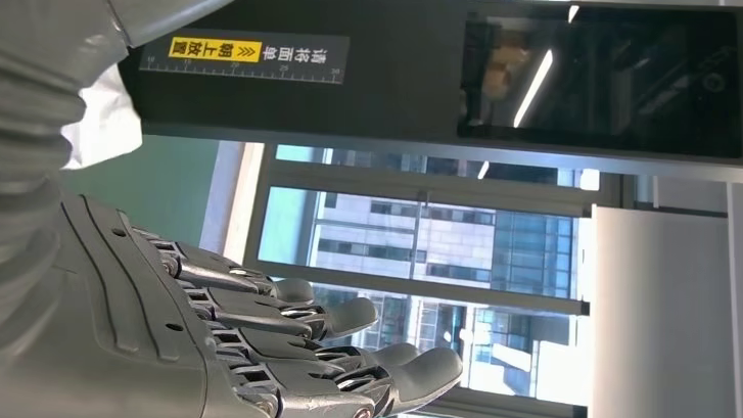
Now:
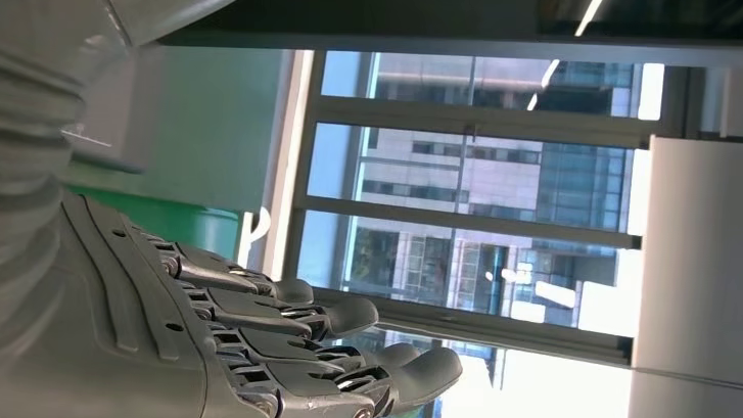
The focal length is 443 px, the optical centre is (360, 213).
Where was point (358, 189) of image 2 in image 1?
[313, 251]
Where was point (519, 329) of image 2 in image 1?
[478, 401]
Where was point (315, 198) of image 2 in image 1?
[268, 261]
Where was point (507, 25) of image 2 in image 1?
[432, 126]
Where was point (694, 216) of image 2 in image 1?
[637, 282]
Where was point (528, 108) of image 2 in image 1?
[479, 177]
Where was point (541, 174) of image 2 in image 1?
[495, 234]
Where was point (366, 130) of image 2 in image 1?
[322, 193]
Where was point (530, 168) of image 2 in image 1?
[485, 228]
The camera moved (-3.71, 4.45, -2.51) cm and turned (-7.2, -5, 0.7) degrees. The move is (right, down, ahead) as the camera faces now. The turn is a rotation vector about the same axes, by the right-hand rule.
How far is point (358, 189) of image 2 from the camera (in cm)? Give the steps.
Match in image 1: (313, 251)
Lens distortion: small
Corrected for the turn = (313, 251) rotated by (7.2, 5, -0.7) degrees = (352, 195)
Disparity in x = 352 - 358 = -6 px, too small to triangulate
Depth ≈ 244.6 cm
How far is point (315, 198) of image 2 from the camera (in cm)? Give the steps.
Match in image 1: (268, 261)
Lens distortion: small
Corrected for the turn = (268, 261) rotated by (7.2, 5, -0.7) degrees = (308, 206)
Disparity in y = 206 - 198 = 8 px, too small to triangulate
Depth ≈ 249.3 cm
